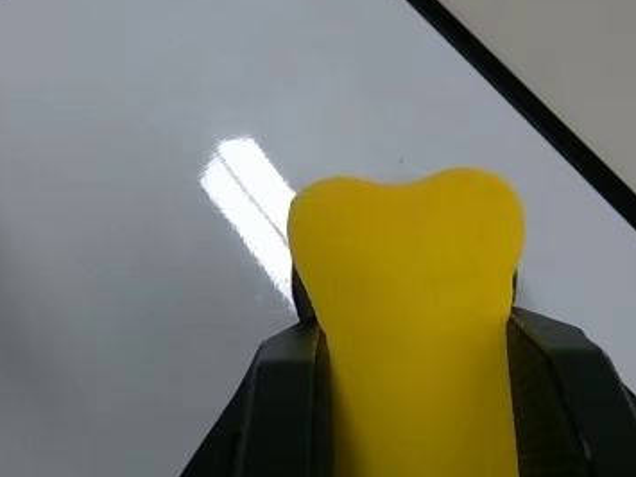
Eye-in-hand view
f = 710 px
Query: Looking at this photo, what's the depth of point 99,269? Give it in centimeters.
Result: Approximately 13.4 cm.
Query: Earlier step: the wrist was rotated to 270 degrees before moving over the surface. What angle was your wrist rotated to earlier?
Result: 270 degrees
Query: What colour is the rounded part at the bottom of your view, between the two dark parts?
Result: Bright yellow
Query: Tell me how far into the scene the spot at pixel 418,424 sits, measured from the camera. Give it in centimeters.
Result: Approximately 8.8 cm.
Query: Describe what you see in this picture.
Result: A yellow piece with a wavy, rounded top sits between dark gripper parts, above a glossy pale surface with a bright light reflection and a black edge strip at the upper right.
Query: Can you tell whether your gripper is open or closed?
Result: No, I can't tell for sure from this view.
